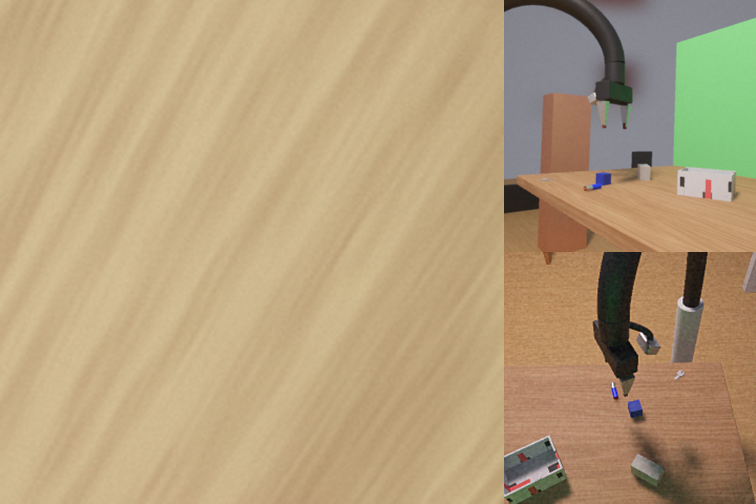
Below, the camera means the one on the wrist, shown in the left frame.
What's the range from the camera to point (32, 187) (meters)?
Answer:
Roughly 0.258 m from the viewpoint.
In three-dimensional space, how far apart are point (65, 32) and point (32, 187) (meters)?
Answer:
I get 0.036 m.
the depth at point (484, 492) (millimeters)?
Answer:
The camera is 306 mm from point (484, 492).
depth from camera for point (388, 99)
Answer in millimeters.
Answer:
252 mm or so.
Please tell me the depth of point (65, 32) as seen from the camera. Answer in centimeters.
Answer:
It's 24.1 cm away.
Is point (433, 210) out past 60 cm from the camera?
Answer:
no
